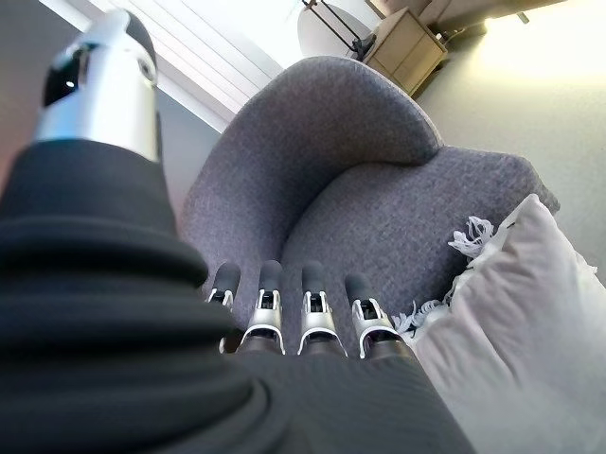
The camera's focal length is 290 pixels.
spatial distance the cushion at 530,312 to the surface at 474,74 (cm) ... 143.0
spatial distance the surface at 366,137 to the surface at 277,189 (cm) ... 38.4
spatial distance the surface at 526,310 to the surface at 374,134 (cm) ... 47.3
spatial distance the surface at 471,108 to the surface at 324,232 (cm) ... 100.8
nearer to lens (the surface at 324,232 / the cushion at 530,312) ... cushion at 530,312
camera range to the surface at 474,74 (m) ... 1.431
